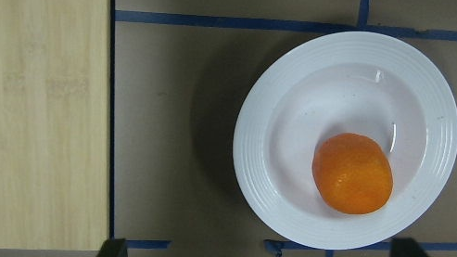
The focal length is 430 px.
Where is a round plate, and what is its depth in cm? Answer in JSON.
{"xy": [365, 83], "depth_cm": 43.5}
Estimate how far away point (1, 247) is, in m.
0.441
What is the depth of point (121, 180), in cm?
45.0
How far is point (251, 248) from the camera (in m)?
0.487
